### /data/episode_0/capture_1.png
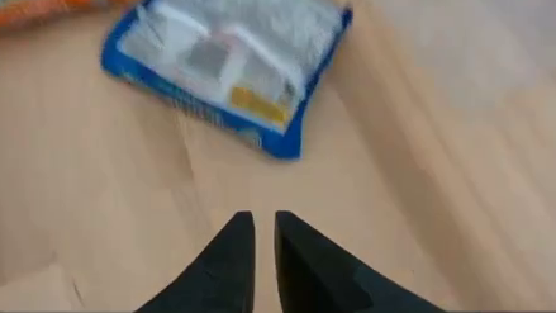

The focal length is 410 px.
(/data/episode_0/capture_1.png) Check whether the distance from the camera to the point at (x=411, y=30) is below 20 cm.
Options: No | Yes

No

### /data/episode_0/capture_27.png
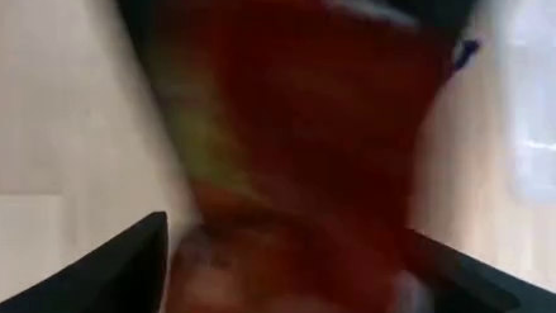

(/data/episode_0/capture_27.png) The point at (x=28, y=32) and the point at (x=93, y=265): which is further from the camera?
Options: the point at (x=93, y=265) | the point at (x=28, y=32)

the point at (x=28, y=32)

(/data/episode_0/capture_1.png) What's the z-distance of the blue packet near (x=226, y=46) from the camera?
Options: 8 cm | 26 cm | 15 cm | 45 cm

26 cm

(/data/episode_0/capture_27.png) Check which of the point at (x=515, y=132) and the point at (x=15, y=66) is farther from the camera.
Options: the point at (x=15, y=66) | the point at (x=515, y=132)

the point at (x=515, y=132)

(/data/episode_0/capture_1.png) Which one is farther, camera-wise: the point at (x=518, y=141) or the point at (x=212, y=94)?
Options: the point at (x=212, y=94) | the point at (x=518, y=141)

the point at (x=518, y=141)

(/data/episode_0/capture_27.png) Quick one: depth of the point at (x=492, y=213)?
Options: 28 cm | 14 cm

28 cm

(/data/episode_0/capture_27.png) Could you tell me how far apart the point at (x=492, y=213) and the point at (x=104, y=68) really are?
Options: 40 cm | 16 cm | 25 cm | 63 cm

25 cm

